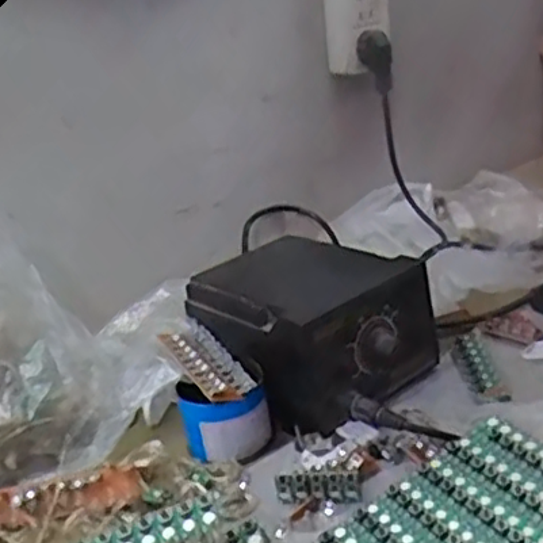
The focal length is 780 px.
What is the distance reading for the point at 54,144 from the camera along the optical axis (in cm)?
59.9

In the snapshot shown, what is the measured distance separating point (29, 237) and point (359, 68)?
1.050ft

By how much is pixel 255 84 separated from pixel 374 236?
0.183m

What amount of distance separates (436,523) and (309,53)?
0.439m

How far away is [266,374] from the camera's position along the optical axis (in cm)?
50.4

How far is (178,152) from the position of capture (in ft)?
2.170

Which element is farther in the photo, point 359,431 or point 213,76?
point 213,76

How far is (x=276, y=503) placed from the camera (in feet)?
1.451

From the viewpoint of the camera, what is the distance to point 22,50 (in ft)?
1.853

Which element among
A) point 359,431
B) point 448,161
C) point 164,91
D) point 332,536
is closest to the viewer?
point 332,536

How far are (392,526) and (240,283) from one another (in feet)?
0.634

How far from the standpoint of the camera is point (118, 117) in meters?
0.624

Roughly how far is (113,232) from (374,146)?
25.4 centimetres

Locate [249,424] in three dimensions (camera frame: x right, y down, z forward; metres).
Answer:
(-0.013, 0.094, 0.483)

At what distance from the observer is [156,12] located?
0.604 metres

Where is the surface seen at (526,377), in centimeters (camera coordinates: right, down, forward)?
(17.4, 7.2, 52.8)

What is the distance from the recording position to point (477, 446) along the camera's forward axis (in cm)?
42.7

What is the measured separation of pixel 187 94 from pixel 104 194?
107mm

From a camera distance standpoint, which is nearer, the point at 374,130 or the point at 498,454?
the point at 498,454

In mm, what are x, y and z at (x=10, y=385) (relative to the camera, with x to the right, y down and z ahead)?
(-160, 70, 491)

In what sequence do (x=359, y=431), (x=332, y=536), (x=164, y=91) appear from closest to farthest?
(x=332, y=536) < (x=359, y=431) < (x=164, y=91)

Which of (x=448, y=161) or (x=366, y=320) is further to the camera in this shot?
(x=448, y=161)

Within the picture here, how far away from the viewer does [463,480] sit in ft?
1.345
